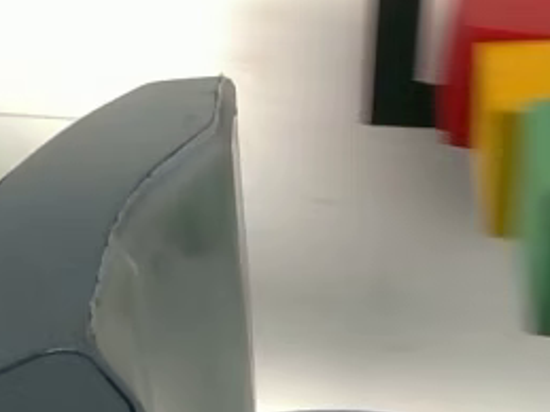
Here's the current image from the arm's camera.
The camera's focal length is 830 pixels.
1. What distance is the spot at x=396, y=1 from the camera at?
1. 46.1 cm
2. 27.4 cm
2
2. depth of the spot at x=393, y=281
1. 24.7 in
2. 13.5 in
2
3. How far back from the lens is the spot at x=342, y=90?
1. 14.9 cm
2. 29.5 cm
2
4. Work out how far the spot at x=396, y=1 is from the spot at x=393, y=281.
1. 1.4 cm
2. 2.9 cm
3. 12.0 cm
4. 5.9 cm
3
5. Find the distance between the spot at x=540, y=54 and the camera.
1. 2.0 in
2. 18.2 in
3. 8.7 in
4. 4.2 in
3
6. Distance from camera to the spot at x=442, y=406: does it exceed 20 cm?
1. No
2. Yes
2
